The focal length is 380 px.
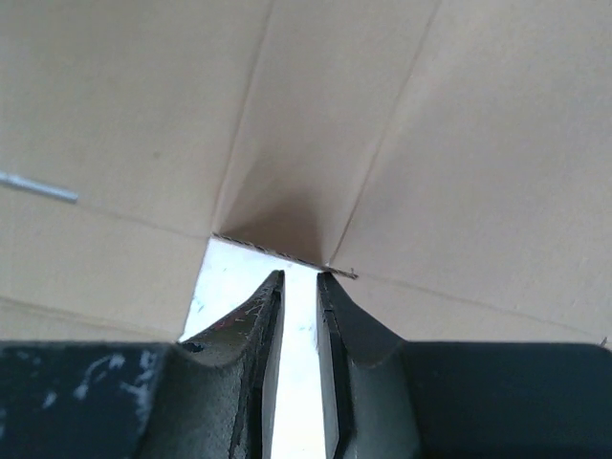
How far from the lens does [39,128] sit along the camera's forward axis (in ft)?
0.509

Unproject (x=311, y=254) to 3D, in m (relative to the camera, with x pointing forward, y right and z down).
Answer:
(0.189, 0.003, 0.011)

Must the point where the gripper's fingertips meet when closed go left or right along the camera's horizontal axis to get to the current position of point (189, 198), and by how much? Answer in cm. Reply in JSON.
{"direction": "left", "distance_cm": 5.0}

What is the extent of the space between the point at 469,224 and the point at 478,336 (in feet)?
0.242

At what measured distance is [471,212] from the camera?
0.186m

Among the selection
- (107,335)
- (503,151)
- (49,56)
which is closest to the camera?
(49,56)

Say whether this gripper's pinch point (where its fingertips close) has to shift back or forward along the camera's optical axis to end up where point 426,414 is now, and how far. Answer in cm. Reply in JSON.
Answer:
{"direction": "back", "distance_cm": 11.5}

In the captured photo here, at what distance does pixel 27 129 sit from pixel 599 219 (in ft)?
0.904

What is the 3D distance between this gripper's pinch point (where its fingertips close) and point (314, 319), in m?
0.062

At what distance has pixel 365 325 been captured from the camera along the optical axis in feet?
0.301

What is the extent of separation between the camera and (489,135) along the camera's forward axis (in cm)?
17.2

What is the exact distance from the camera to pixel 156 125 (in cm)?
15.8

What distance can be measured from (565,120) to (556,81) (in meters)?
0.019

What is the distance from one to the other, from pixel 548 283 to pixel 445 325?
62mm

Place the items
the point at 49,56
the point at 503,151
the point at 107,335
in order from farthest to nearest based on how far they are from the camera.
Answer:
the point at 107,335 > the point at 503,151 > the point at 49,56

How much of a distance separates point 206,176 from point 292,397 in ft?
0.466

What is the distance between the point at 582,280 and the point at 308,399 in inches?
6.80

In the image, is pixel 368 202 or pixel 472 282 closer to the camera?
pixel 368 202

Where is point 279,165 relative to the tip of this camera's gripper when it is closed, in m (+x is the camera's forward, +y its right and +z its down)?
(0.020, -0.008, -0.050)

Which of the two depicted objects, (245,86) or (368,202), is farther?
(368,202)

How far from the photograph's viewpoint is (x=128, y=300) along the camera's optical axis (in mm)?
191

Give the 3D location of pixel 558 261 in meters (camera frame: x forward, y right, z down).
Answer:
(0.203, 0.138, 0.016)

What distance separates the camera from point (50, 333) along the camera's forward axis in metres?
0.195

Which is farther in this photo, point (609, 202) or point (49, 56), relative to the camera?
point (609, 202)

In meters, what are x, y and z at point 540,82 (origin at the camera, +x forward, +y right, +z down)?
(0.164, 0.104, -0.066)

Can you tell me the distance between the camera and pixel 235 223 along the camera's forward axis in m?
0.179

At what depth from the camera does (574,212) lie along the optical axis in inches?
7.53
